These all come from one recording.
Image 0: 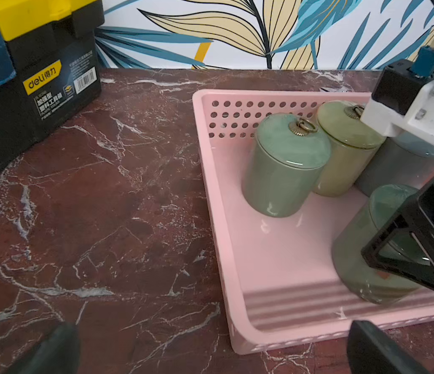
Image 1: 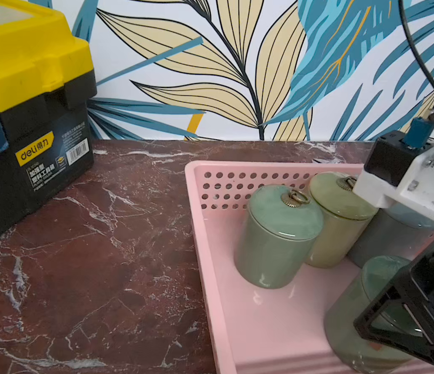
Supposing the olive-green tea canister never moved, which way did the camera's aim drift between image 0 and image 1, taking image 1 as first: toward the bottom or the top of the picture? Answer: The bottom.
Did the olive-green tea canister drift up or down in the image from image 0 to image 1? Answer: Down.
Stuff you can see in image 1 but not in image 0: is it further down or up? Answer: Up.
